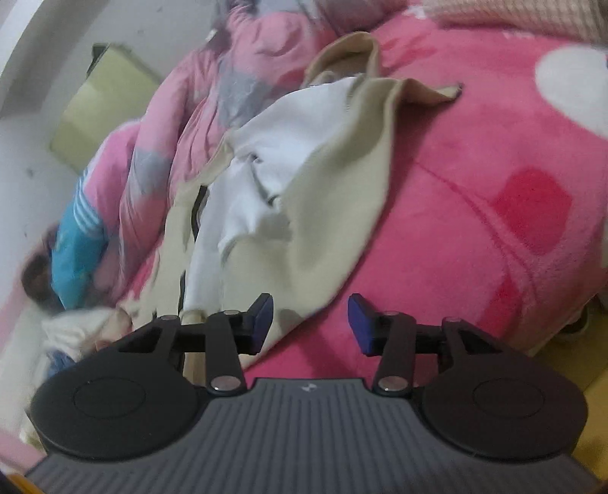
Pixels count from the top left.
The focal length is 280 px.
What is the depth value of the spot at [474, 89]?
187 mm.

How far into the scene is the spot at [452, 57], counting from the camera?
241 mm.

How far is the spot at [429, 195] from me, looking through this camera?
166 mm.

